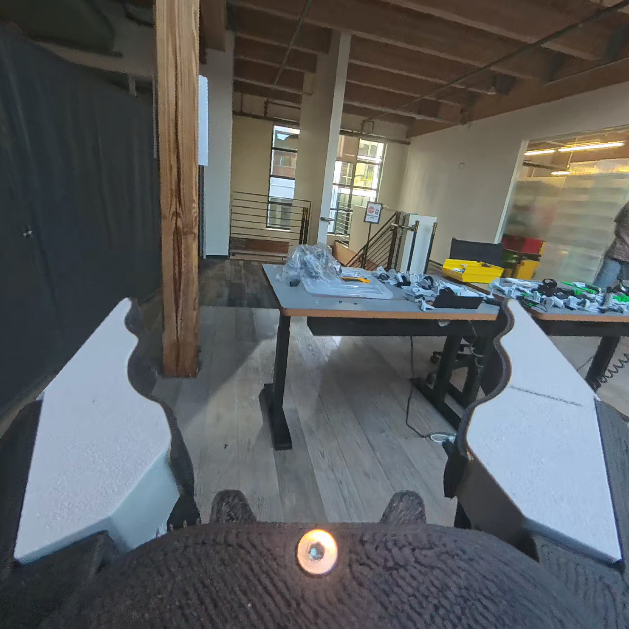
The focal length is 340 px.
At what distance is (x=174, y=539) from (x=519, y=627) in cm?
4.8

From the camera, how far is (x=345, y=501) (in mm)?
1410

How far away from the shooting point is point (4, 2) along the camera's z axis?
330.2 centimetres

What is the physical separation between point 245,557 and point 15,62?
8.227ft

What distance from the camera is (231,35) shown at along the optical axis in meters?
4.813

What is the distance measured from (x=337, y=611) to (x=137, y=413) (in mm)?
57

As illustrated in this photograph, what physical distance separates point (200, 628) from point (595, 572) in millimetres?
57

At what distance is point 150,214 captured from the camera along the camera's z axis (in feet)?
10.464

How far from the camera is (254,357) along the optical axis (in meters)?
2.534

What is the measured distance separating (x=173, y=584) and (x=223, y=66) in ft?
20.065

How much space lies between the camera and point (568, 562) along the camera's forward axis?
0.052m

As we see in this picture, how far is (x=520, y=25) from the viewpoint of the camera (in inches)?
151.50

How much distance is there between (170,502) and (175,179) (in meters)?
1.980

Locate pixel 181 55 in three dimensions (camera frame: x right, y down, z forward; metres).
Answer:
(-0.617, -1.204, 1.607)

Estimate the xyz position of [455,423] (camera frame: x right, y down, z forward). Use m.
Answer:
(0.819, 0.637, 1.971)

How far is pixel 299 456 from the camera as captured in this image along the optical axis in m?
1.625

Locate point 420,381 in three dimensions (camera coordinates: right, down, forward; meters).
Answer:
(0.743, 0.472, 2.389)

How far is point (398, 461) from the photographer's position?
5.469 feet
